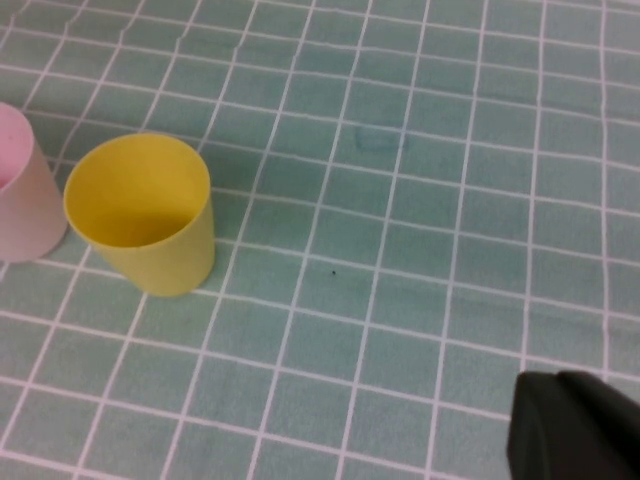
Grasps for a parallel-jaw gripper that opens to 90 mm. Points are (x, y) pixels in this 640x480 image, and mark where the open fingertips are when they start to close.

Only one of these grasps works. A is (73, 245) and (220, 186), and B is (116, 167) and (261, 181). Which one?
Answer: A

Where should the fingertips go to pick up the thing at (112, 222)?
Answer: [[73, 247], [222, 188]]

